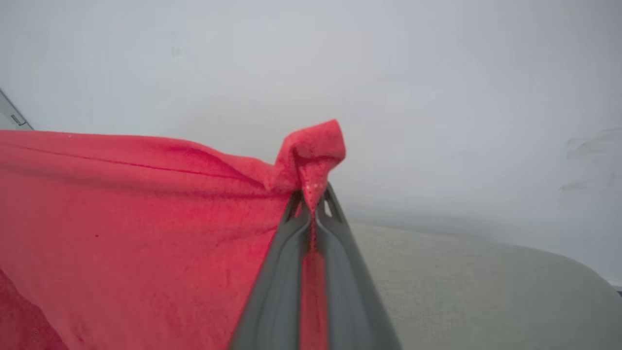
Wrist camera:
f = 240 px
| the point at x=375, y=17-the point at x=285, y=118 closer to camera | The point at x=375, y=17 |
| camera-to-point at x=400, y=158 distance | 18.9 inches |
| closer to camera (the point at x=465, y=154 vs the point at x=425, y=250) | The point at x=425, y=250 |
